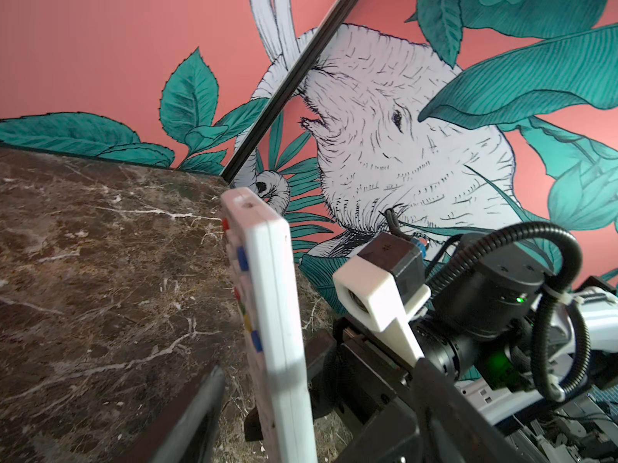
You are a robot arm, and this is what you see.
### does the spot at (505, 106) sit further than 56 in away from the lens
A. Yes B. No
B

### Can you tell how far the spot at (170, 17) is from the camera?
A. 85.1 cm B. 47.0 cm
B

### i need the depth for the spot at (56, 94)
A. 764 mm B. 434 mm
B

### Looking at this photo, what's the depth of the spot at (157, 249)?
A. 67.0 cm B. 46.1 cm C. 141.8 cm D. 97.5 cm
B

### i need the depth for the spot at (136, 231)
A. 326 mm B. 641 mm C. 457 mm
C

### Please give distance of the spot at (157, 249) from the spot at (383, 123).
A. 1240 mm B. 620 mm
B

